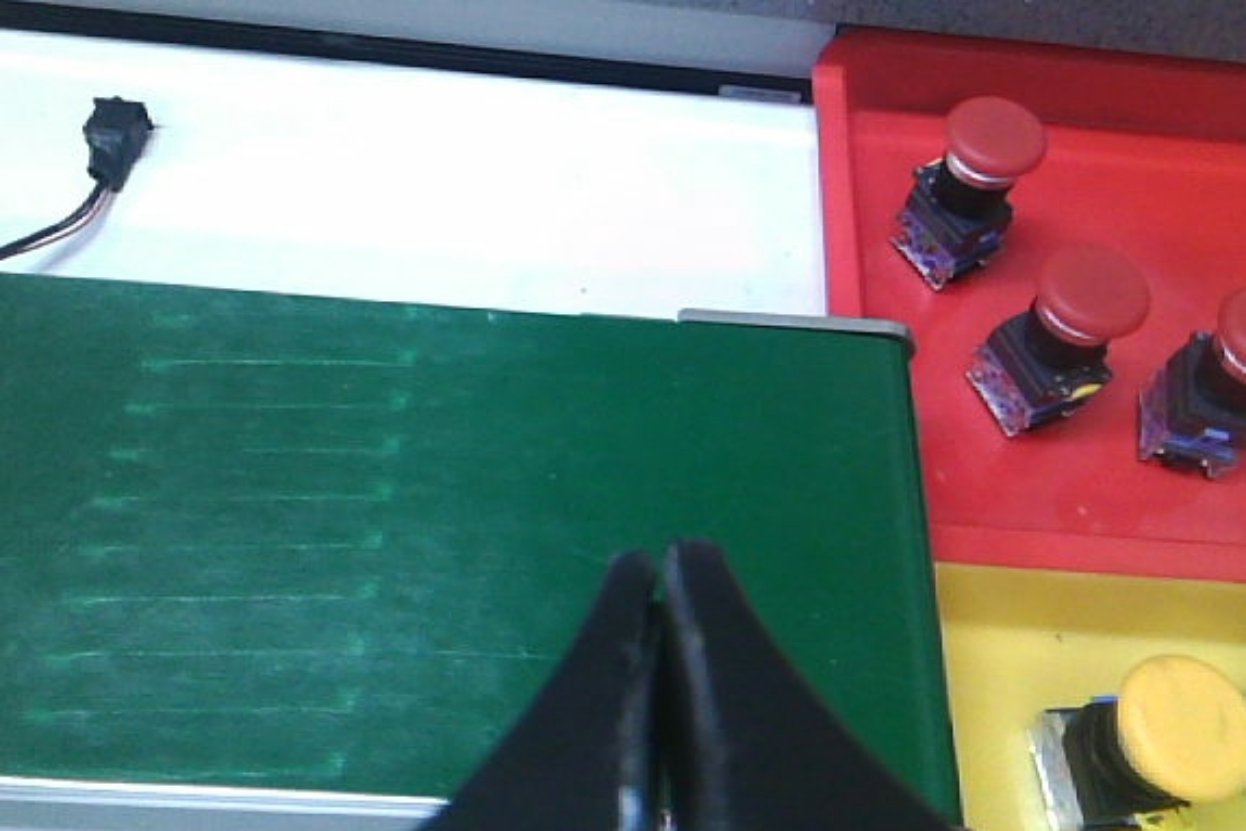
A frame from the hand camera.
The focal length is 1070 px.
Operator: Where would you grab the red button at column 1090, row 289, its right or left side, to pull it in toward the middle of the image?
Robot: left
Operator: From which side should air be blown at the yellow button at column 1188, row 727 to move it away from the photo's middle, right or left?
Robot: left
